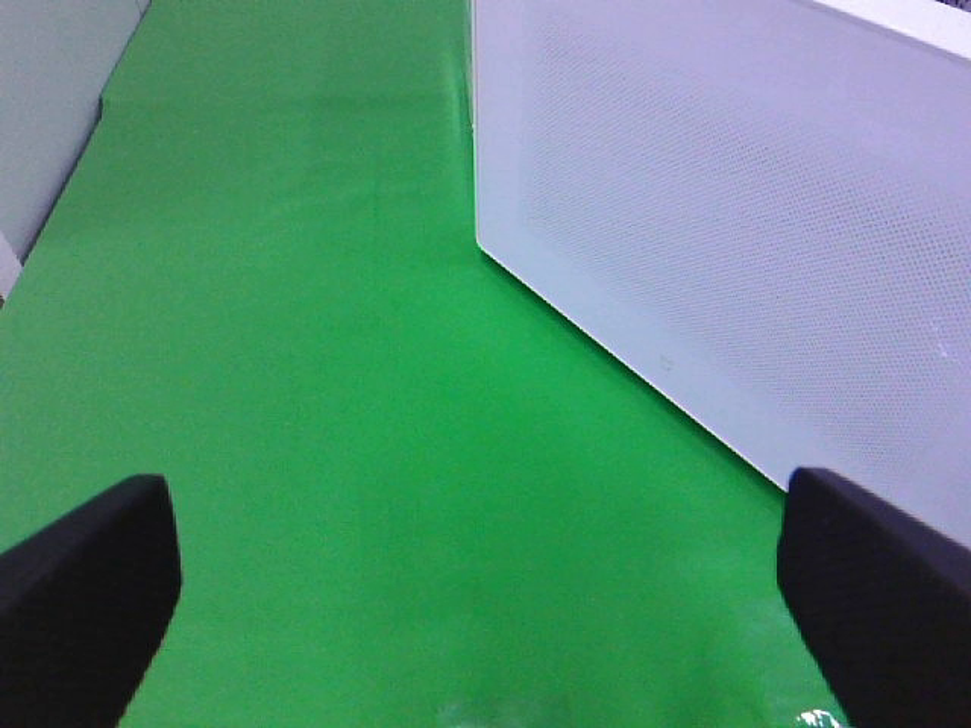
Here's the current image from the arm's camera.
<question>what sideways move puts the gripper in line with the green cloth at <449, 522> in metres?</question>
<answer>left 0.015m</answer>
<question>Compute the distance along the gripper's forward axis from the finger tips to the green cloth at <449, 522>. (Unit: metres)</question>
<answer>0.251m</answer>
